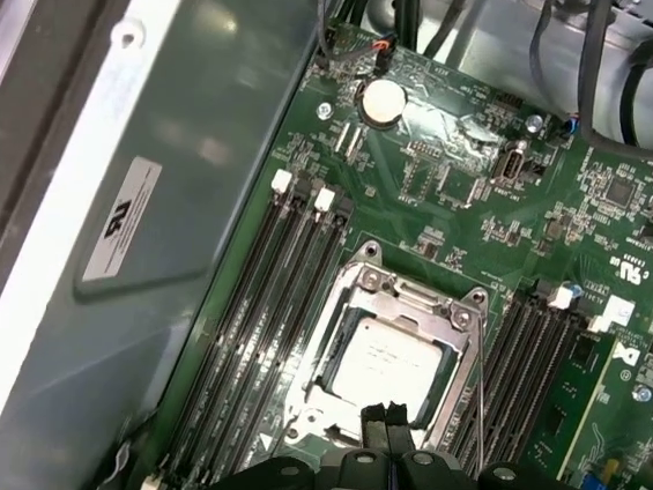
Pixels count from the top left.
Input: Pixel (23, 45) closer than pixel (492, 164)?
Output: yes
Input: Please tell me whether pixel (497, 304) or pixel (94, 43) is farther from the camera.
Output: pixel (497, 304)
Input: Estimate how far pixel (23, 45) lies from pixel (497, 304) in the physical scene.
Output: 8.0 inches
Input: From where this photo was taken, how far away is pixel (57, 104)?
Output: 2.7 inches
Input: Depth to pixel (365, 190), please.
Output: 8.6 inches
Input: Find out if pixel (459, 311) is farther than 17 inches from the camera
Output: no
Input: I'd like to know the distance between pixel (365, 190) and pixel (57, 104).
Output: 6.3 inches
